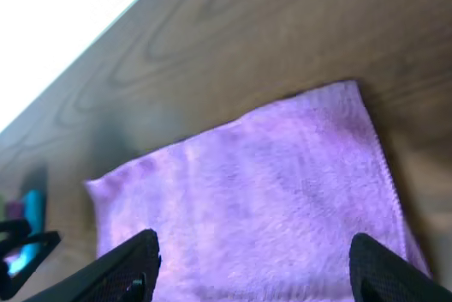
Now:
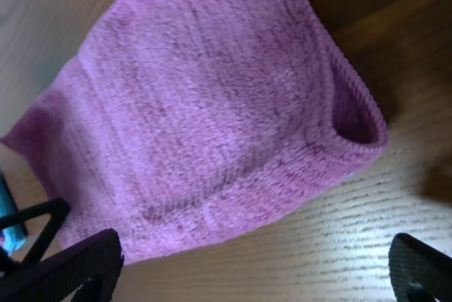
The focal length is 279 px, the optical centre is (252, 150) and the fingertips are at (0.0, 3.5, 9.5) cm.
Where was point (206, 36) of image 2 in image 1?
[307, 179]
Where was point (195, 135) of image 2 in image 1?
[271, 243]
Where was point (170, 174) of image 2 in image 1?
[235, 265]
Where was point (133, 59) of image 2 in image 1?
[236, 167]
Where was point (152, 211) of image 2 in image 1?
[203, 289]
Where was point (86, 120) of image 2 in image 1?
[169, 191]
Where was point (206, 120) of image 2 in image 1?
[287, 237]
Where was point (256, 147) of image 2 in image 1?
[327, 277]
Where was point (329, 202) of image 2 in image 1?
out of view
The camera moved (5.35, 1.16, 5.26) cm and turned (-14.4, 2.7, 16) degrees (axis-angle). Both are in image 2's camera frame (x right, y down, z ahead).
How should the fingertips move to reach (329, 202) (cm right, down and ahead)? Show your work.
Match in image 1: out of view, so can't triangulate
Depth ≈ 12.8 cm
Right of the camera = (x - centre x) * depth / focal length = (329 - 252) * 12.8 / 279 = 3.5 cm
Down from the camera = (y - centre y) * depth / focal length = (202 - 150) * 12.8 / 279 = 2.4 cm
Offset = (right, down, depth) - fingertips = (3.5, 2.4, 12.8) - (0.0, 3.5, 9.5) = (3.5, -1.1, 3.3) cm
Is that point where the fingertips would close? no
